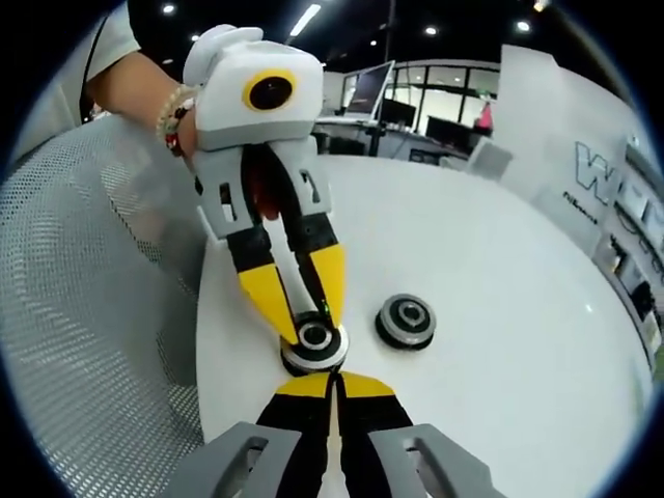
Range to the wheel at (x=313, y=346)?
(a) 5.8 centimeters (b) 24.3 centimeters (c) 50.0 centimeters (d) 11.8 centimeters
d
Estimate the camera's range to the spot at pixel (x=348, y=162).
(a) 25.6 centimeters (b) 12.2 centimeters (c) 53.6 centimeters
c
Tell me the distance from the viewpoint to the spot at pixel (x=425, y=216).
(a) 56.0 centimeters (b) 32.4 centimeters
b
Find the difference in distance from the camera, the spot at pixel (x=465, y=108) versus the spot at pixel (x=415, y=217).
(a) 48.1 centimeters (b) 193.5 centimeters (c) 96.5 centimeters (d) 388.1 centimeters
b
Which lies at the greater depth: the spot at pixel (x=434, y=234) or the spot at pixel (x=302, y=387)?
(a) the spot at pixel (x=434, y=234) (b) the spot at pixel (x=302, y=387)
a
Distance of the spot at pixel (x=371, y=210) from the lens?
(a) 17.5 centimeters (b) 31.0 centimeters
b
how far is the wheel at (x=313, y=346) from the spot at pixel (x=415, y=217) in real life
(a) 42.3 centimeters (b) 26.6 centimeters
b
